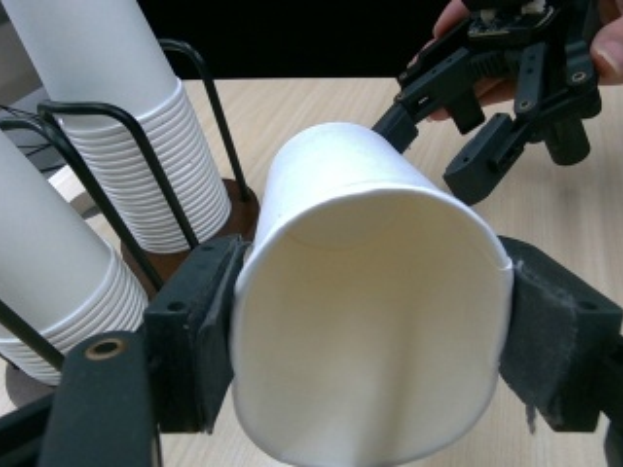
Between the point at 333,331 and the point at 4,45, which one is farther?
the point at 4,45

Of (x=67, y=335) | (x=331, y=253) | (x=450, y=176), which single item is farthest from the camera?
(x=67, y=335)

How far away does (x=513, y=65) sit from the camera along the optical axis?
0.22 meters

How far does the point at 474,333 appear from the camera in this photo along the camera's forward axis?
88 mm

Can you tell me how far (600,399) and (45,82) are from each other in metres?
0.27

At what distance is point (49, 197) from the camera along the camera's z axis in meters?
0.20

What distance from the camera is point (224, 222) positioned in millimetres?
311

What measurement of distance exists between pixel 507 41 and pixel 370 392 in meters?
0.20

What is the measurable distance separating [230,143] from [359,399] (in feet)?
0.76

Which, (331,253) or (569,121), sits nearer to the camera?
(331,253)

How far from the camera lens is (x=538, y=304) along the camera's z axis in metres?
0.07

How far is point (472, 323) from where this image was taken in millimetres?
88

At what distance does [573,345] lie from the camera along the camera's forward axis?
0.205ft

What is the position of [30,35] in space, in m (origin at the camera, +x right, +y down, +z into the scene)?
(-0.135, -0.095, 0.207)

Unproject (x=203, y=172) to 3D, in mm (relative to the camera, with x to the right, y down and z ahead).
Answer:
(-70, -40, 280)

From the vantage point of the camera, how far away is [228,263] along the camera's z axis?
0.289 feet
